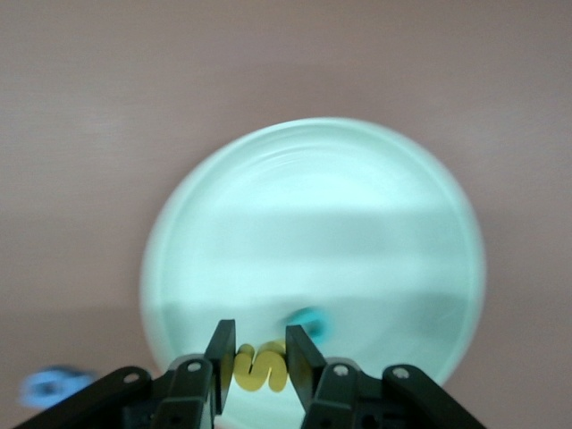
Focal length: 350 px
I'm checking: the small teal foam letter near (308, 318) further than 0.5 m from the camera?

no

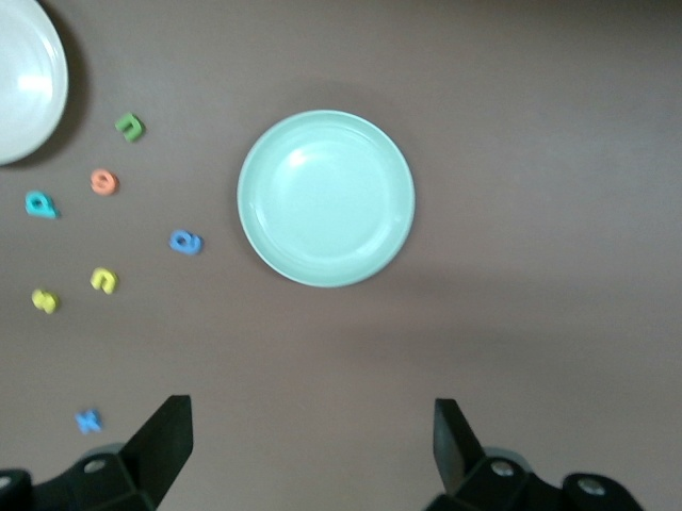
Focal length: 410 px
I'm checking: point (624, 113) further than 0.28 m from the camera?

yes

